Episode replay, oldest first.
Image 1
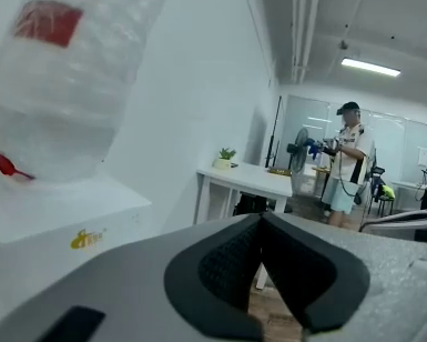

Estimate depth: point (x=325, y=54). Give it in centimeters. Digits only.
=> 278.6
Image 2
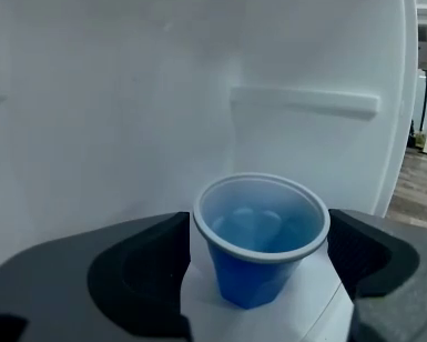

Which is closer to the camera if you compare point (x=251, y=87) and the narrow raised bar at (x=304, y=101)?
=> narrow raised bar at (x=304, y=101)
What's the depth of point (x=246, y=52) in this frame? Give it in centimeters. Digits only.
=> 13.6
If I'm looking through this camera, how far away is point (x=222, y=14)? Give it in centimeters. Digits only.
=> 11.7
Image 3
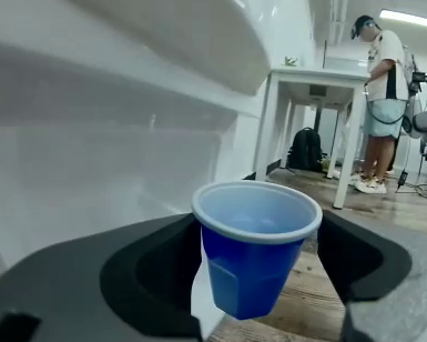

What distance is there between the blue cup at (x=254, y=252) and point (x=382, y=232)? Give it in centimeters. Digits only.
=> 6.5
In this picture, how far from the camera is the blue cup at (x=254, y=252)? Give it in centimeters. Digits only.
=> 8.3
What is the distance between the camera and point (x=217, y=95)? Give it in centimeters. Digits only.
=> 12.4
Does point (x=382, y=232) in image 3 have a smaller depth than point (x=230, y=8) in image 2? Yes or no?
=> Yes.
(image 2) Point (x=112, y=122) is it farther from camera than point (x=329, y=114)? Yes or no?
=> Yes.
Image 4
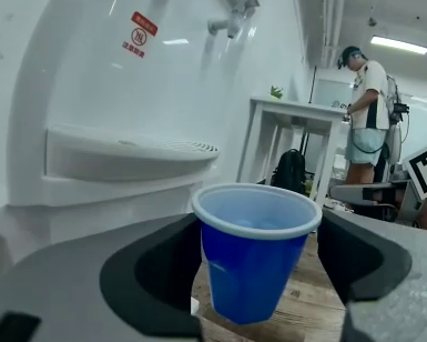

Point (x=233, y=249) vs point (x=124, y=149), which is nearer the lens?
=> point (x=233, y=249)
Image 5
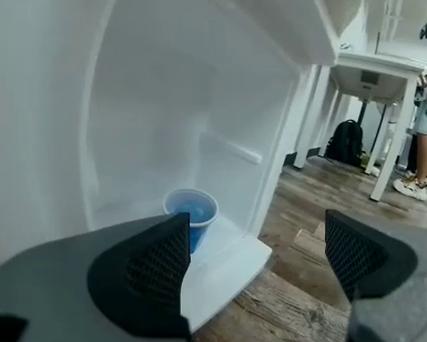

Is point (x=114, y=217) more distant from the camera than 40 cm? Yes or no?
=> No.
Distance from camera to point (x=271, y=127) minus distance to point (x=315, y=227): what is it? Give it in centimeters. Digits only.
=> -23.3
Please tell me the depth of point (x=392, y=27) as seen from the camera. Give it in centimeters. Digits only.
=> 121.4
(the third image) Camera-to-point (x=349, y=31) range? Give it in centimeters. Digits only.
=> 223.6
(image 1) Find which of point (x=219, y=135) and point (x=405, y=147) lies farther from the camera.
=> point (x=405, y=147)
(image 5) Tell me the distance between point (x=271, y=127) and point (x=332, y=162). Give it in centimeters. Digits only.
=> 148.5
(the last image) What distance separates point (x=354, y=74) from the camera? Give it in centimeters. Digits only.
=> 67.3
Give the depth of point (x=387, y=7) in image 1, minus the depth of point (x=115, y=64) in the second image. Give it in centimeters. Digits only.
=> 78.0
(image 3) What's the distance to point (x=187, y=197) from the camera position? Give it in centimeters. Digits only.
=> 27.1
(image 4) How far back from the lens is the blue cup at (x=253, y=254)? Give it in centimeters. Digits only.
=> 8.6
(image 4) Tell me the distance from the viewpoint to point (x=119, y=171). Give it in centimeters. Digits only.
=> 14.7
